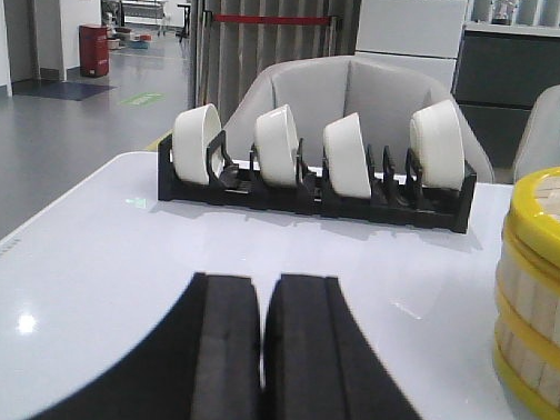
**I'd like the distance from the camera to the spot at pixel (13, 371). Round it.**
39 centimeters

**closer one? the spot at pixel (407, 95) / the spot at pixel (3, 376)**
The spot at pixel (3, 376)

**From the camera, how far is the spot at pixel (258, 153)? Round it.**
70 centimeters

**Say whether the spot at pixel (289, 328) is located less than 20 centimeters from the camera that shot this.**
Yes

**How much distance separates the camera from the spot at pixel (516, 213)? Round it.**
40 centimeters

